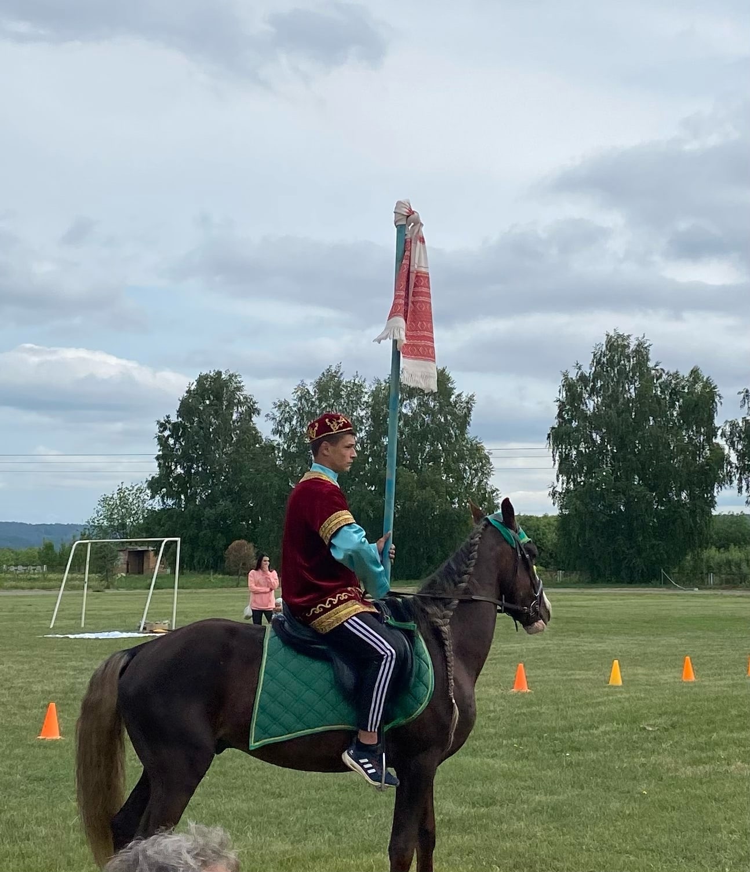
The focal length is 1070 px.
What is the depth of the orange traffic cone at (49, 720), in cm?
1145.3
